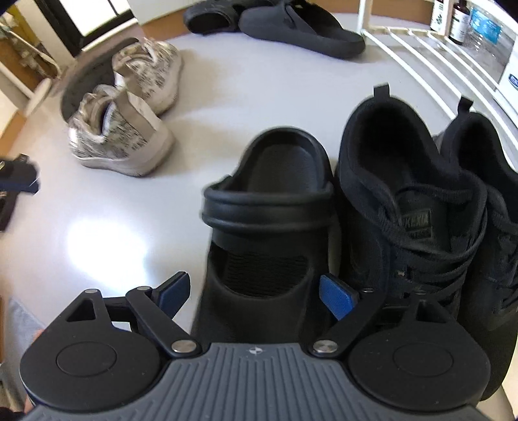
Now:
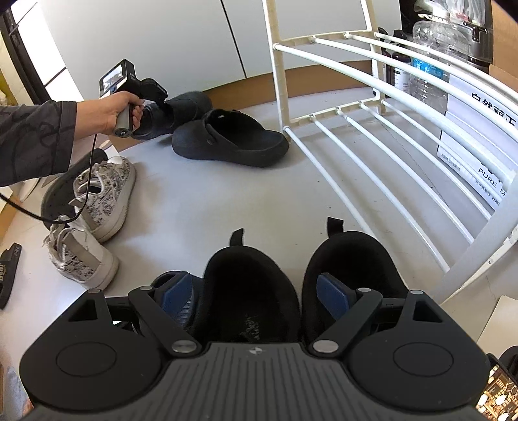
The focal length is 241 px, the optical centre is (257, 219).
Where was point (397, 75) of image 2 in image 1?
[455, 22]
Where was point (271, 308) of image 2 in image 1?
[408, 169]
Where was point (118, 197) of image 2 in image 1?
[168, 72]
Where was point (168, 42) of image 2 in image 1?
out of view
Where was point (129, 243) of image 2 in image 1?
[185, 118]
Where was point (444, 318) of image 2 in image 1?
on the gripper
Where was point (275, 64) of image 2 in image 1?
out of view
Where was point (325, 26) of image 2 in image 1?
out of view
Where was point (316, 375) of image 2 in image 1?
on the gripper
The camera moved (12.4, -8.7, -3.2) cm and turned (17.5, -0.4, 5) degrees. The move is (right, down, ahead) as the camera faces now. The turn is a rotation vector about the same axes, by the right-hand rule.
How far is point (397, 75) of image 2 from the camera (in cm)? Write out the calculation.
In image 1: (455, 22)
Lens distortion: too large to triangulate
Estimated depth ~ 47.6 cm
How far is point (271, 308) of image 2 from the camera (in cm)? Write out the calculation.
In image 1: (408, 169)
Lens distortion: too large to triangulate
Estimated depth ~ 22.5 cm
